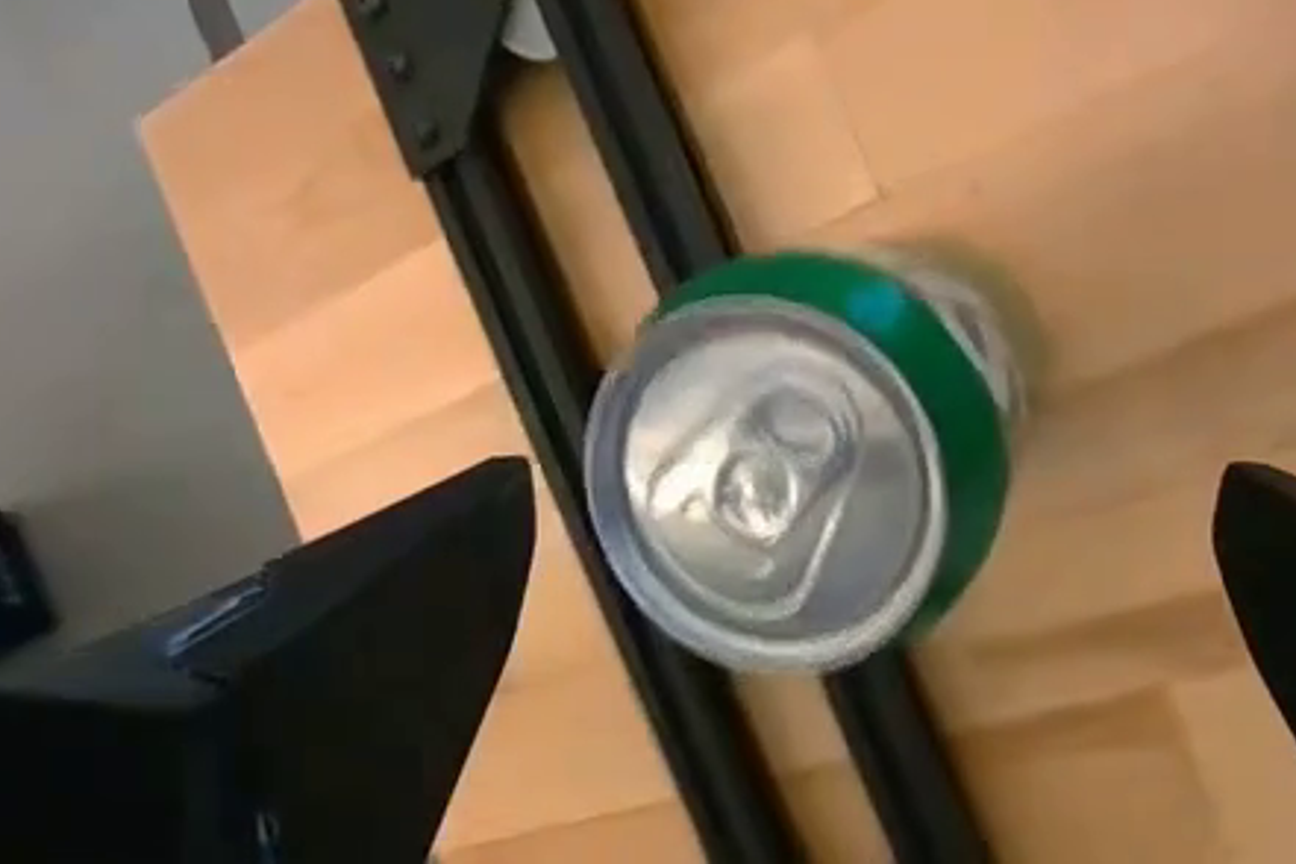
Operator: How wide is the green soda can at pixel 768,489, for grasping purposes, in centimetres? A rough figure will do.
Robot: roughly 7 cm
